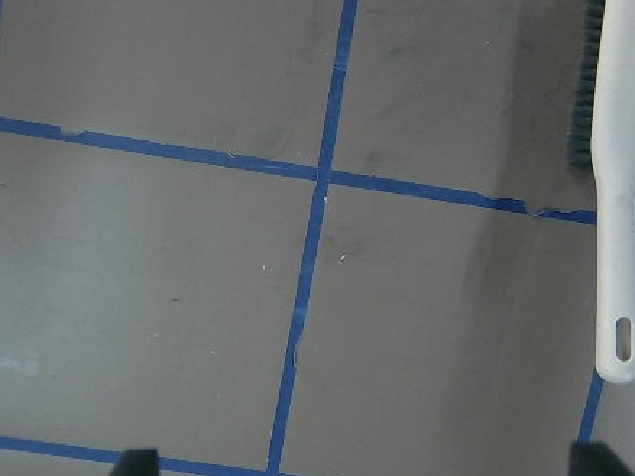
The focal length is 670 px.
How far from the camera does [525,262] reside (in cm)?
50.5

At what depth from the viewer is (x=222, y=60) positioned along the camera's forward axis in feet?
1.54

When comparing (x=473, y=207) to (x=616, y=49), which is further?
(x=473, y=207)

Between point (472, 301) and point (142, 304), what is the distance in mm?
246

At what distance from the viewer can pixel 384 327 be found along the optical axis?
509 mm

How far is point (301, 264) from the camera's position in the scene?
0.50 m

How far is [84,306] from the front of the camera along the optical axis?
0.49 meters

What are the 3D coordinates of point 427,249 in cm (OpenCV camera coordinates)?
(8.2, 0.8, 50.0)

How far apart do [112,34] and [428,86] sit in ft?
0.74

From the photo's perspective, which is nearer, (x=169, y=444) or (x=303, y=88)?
(x=303, y=88)

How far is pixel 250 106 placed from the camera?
1.560 feet

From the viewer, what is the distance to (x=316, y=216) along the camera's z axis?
492mm

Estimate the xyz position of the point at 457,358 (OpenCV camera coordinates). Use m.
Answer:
(0.107, 0.091, 0.516)

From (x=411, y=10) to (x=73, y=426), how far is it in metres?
0.40

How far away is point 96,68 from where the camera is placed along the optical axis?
1.528 ft

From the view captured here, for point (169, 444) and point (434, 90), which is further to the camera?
point (169, 444)

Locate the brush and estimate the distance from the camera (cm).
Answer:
[619, 145], 44.1 cm

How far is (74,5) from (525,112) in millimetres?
327
